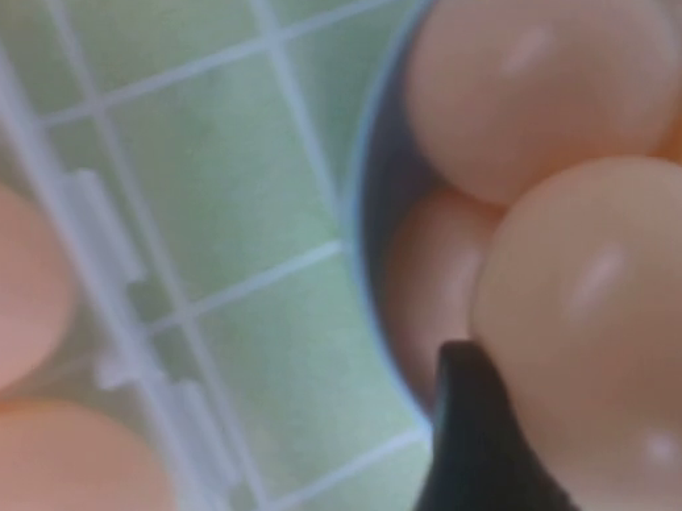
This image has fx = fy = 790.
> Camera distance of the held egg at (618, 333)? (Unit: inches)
It's roughly 4.0 inches from the lens.
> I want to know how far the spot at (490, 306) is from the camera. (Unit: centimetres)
It's 11.4 centimetres away.
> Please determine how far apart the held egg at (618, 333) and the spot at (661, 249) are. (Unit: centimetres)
1.2 centimetres or so.
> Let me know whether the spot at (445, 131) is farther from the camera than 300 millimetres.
Nope
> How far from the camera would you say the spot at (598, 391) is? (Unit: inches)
About 4.0 inches.
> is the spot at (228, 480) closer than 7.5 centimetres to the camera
Nope
